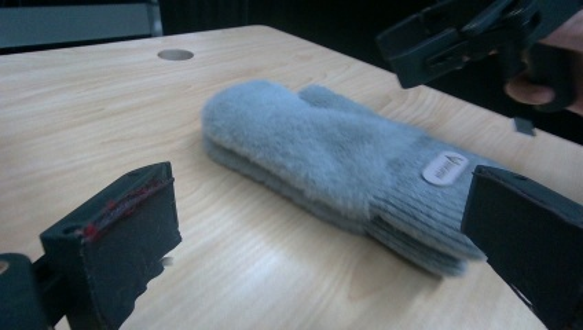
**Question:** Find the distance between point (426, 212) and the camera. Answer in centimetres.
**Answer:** about 16.2 centimetres

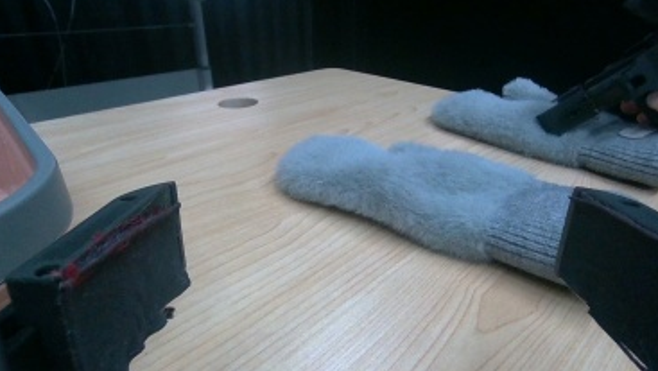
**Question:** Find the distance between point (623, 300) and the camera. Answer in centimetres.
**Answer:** about 7.5 centimetres

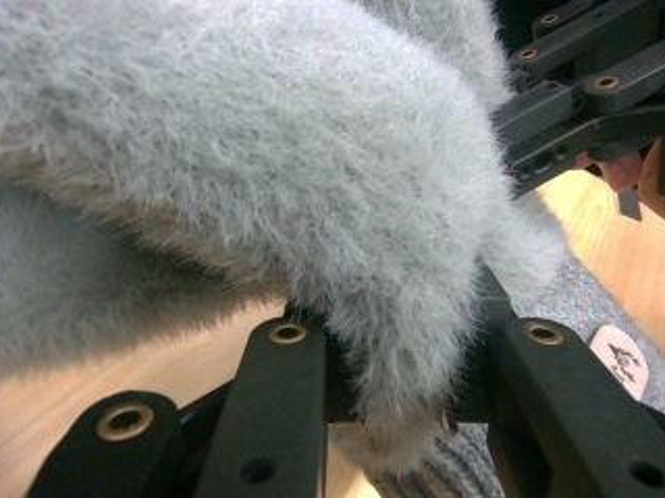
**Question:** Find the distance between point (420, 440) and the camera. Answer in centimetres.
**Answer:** about 8.3 centimetres

